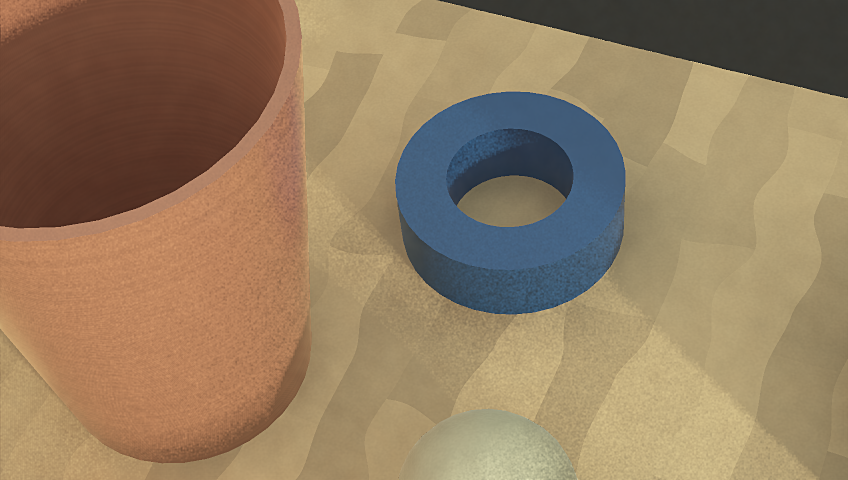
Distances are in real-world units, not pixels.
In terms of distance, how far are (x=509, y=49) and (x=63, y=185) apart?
13.8cm

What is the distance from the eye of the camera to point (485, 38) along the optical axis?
0.438 m

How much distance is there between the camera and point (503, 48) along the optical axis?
43.5cm

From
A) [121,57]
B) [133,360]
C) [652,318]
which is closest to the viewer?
[133,360]

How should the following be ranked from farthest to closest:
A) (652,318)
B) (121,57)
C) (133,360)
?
(652,318) → (121,57) → (133,360)

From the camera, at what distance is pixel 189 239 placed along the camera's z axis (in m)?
0.283

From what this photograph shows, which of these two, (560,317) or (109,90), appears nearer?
(109,90)

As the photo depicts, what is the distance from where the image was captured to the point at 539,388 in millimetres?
366

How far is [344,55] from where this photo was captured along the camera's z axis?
0.438m

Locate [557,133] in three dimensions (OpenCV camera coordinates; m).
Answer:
(0.034, -0.027, 0.389)

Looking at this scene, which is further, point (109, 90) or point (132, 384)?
point (109, 90)

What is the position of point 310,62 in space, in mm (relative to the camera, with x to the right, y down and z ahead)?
(-33, -51, 438)

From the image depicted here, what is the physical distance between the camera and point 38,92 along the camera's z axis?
0.345m

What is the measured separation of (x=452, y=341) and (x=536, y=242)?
0.033 m

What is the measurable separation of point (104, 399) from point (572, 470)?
103mm

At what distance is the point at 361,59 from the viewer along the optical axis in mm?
437

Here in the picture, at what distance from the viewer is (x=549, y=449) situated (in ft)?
1.041

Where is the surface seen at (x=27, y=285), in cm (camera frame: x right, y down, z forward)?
(-7.5, 0.9, 28.6)

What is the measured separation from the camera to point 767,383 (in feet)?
1.185

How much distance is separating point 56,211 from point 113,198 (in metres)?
0.016

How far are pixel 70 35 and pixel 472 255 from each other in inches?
4.22

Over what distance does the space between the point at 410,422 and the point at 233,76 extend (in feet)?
0.302

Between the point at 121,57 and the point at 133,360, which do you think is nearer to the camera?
the point at 133,360
